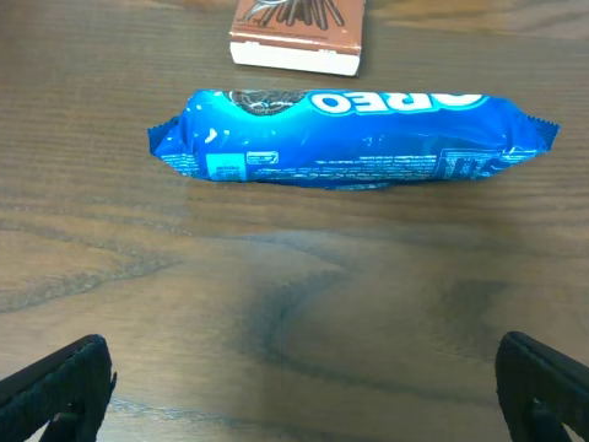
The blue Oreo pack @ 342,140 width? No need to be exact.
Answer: Around 5 cm.
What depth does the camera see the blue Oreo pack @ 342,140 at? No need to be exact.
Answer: Around 17 cm.
